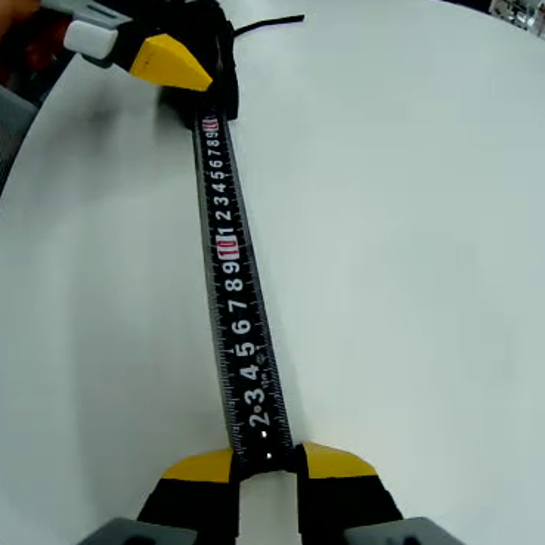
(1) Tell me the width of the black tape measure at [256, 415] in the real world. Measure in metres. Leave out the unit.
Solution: 0.022
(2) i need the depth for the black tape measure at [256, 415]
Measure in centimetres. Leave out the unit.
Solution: 11.1
